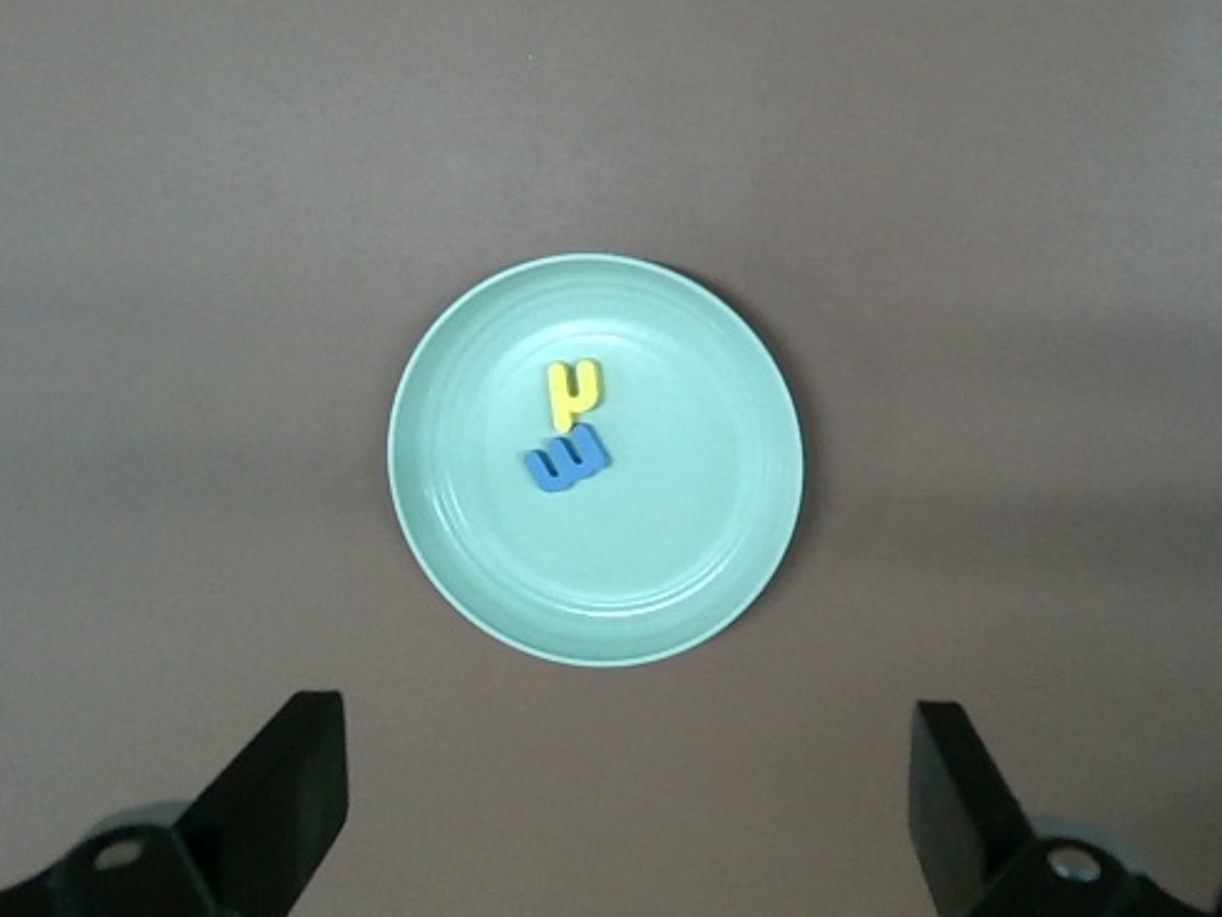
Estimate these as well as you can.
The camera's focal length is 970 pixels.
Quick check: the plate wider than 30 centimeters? nope
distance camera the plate 48.2 centimeters
